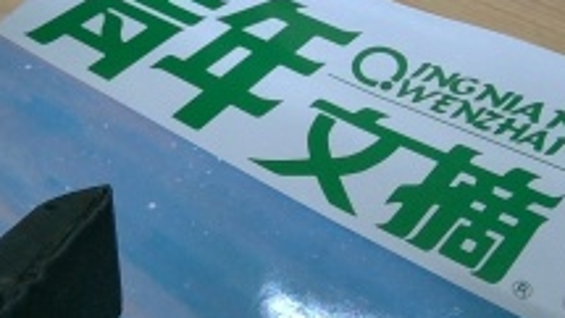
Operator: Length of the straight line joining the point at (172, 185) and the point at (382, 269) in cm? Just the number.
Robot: 5.7
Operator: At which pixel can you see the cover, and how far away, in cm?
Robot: (264, 258), 13.2 centimeters
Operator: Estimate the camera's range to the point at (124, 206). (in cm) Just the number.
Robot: 14.4
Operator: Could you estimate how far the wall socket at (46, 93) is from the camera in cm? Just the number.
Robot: not in frame
